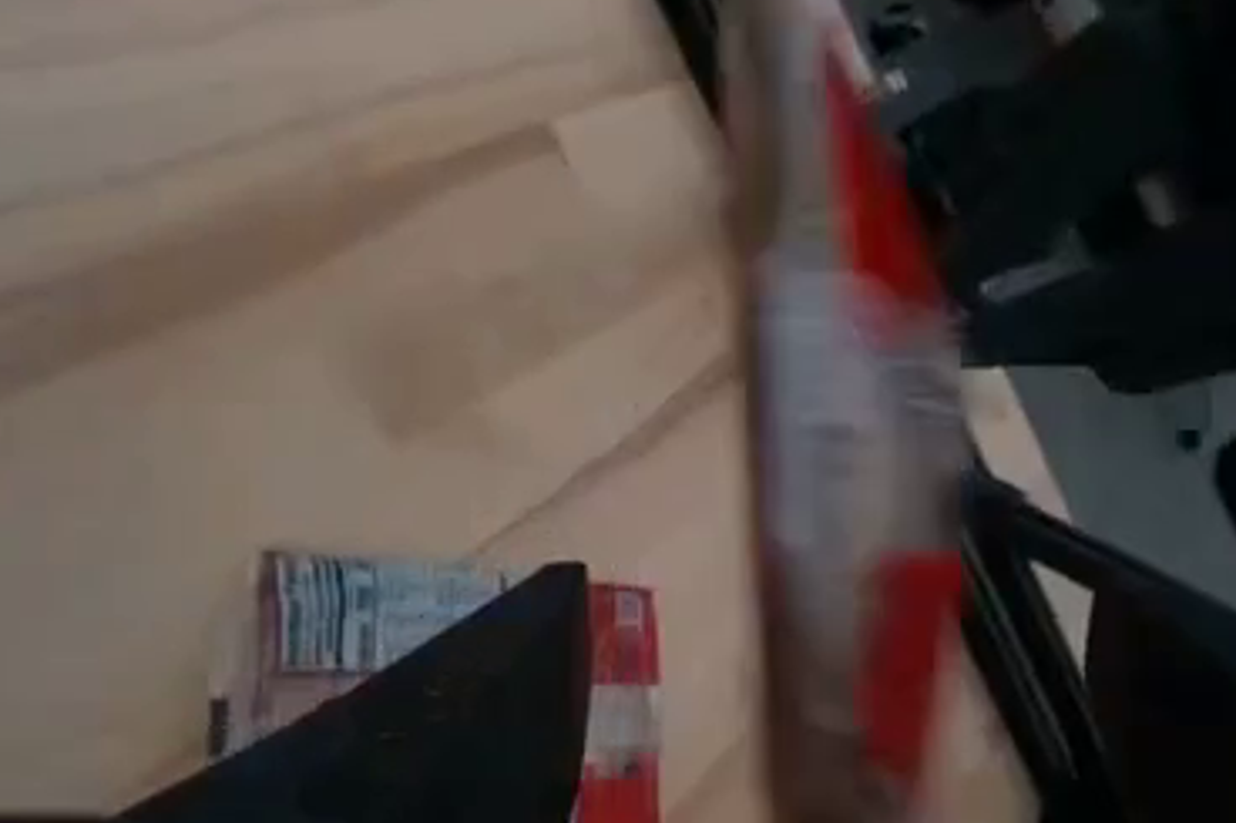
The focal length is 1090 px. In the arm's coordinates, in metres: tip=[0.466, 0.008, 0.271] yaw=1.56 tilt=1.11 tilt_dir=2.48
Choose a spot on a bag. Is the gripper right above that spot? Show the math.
Bag: pixel (831, 488)
Spot straight below the gripper: (794, 630)
Gap right in the image ≈ 0.001 m
Gap up in the image ≈ 0.015 m
Image right, in the arm's axes = (cos(yaw), sin(yaw)) = (cos(1.56), sin(1.56)) = (0.011, 1.000)
Image up, in the arm's axes = (-sin(yaw), cos(yaw)) = (-1.000, 0.011)
Move = gap right × image right + gap up × image up = 0.001 × (0.011, 1.000) + 0.015 × (-1.000, 0.011) = (-0.015, 0.001) m
Goal = tip + move = (0.466, 0.008) + (-0.015, 0.001) = (0.451, 0.009) m
Length of the move = √((-0.015)² + 0.001²) = 0.015 m
Lined up (within 0.02 m)? 0.015 < 0.02, so yes
